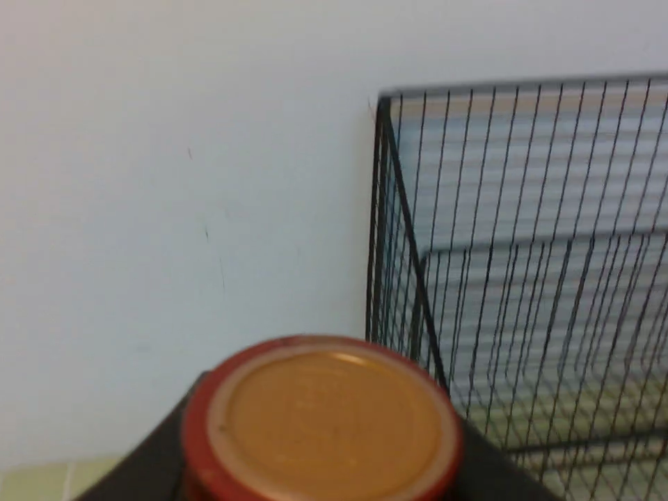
What's the depth to the rack located at <545, 243>? In mm, please. Just the number.
428
The spot at pixel <585, 212>: how much farther than the spot at pixel <145, 231>? In mm, please. Just the number.
74
which of the spot at pixel <614, 339> and the spot at pixel <142, 197> does the camera see from farther away
spot at pixel <614, 339>
